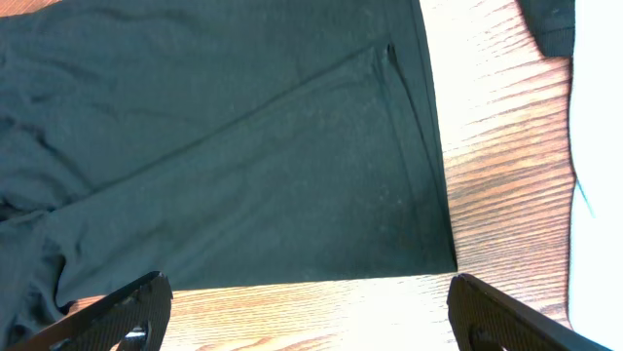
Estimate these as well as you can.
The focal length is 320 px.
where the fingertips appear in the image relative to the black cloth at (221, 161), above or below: below
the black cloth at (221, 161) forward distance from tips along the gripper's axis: 20.0cm
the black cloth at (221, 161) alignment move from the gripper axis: 8.2cm left and 4.0cm down
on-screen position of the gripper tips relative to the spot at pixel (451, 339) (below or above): above
